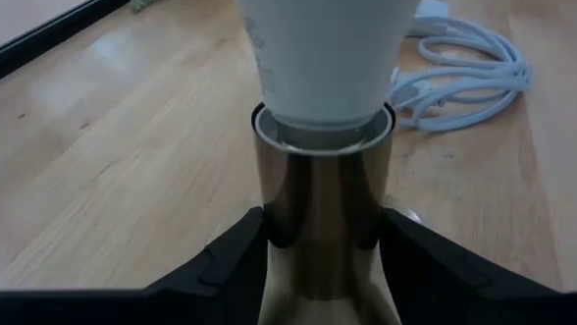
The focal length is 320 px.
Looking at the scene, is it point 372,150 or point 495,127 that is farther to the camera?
point 495,127

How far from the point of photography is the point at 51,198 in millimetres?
196

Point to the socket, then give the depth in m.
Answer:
(322, 224), 0.079 m

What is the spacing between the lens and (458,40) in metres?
0.267

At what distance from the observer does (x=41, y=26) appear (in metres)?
0.365

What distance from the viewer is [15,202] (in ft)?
0.646

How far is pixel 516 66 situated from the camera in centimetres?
22.2

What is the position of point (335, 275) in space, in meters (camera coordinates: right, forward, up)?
(0.013, 0.090, -0.032)

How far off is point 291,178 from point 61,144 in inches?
9.12

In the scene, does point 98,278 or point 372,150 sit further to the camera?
point 98,278

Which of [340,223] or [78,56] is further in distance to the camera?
[78,56]

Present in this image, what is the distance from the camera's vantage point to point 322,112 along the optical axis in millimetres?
64

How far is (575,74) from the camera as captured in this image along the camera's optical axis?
0.753 feet

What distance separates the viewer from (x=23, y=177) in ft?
0.697

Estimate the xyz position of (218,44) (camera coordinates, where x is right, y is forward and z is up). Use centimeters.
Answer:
(-7.0, 32.1, 11.8)

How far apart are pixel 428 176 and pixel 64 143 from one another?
0.251 m

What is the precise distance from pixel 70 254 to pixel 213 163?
0.090 meters

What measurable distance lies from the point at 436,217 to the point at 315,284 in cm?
9.4
